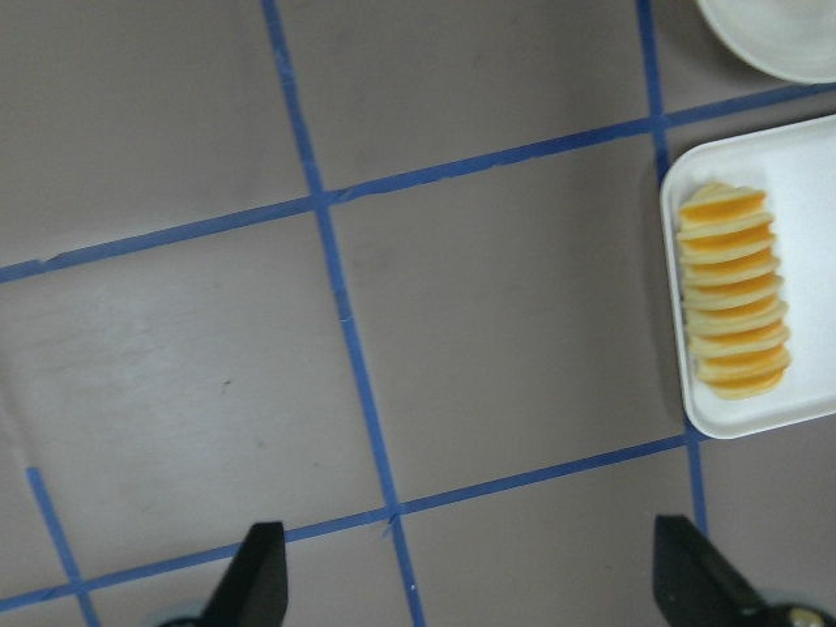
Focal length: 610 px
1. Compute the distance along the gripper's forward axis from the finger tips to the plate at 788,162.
Around 28.9 cm
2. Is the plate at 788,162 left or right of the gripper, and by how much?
24.9 cm to the right
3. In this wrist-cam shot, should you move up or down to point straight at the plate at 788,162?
Up
